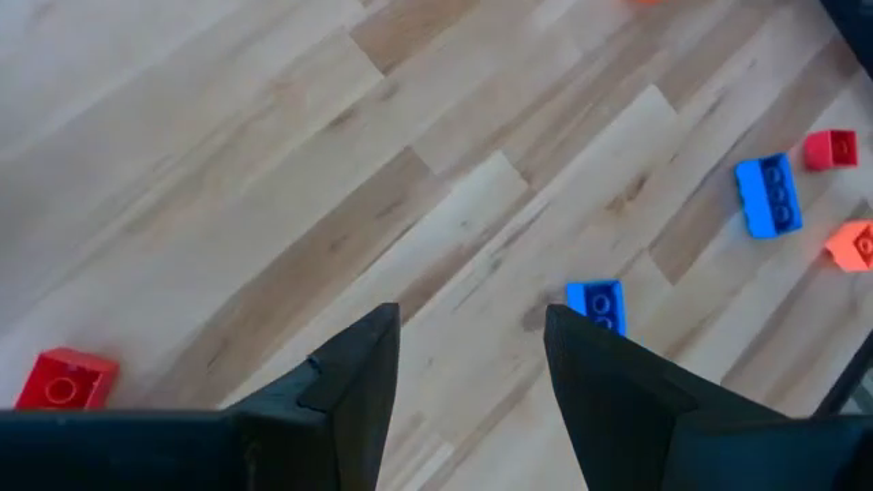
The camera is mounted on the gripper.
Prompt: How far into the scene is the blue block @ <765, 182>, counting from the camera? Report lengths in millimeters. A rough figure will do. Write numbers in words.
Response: three hundred fifty-eight millimetres

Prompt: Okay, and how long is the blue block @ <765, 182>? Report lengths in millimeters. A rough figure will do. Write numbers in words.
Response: sixty-four millimetres

